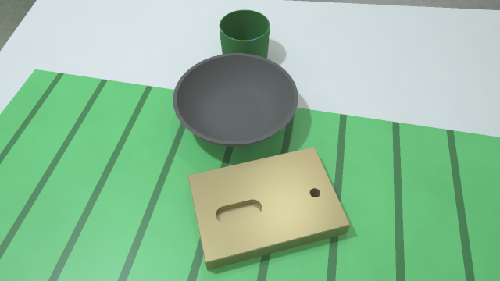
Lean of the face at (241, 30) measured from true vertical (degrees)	2°
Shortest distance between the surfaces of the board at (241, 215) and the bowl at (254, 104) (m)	0.012 metres
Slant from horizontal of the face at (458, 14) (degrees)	0°
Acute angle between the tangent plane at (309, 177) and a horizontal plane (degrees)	0°
